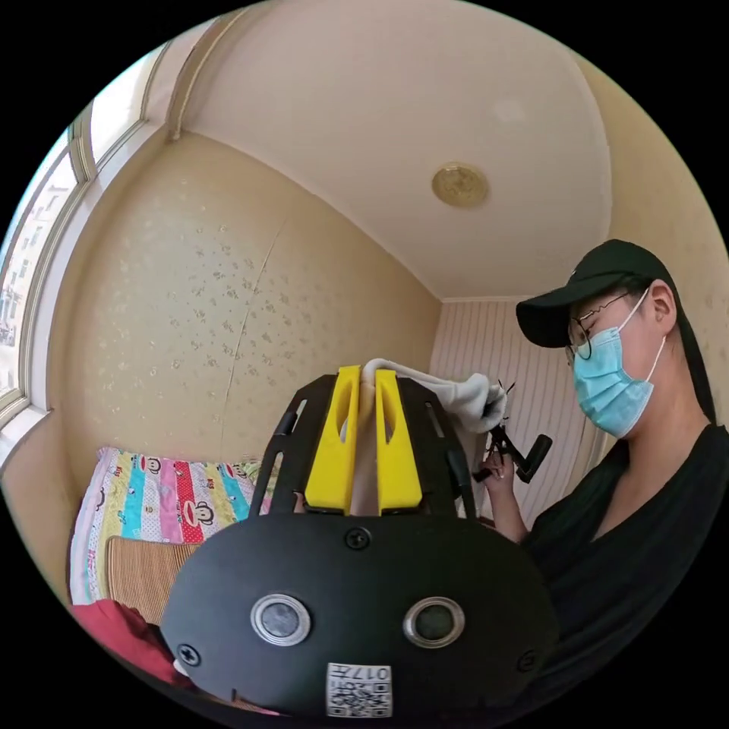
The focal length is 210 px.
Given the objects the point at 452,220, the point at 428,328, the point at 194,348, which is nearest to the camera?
the point at 194,348

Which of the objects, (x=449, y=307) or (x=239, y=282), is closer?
(x=239, y=282)

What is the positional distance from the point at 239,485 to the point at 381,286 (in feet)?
6.92

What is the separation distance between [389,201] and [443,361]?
80.03 inches

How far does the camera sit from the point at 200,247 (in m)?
0.96

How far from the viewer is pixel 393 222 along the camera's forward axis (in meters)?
1.70

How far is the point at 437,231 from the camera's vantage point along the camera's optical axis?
66.62 inches

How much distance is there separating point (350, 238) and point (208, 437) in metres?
1.98

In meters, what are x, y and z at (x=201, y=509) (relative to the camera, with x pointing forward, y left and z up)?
(0.779, 0.868, -0.720)

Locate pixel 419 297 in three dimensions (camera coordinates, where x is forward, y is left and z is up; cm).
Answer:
(256.9, -66.7, 95.2)

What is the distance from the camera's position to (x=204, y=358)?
113.5 cm

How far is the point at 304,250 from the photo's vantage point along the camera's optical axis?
4.786 feet

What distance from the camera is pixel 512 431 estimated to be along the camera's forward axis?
2031 millimetres

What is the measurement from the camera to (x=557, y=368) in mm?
1872

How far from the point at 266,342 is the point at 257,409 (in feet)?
1.60

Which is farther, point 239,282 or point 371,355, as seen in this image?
point 371,355

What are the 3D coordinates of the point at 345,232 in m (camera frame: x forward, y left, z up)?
(1.677, 0.195, 1.251)

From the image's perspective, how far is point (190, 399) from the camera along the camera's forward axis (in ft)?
3.59

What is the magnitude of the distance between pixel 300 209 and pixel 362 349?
134.3cm

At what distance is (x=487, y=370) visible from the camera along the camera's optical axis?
237.4cm

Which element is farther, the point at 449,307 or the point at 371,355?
the point at 449,307

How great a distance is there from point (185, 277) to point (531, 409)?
3280 mm

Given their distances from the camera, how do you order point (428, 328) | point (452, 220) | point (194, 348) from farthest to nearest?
point (428, 328) → point (452, 220) → point (194, 348)
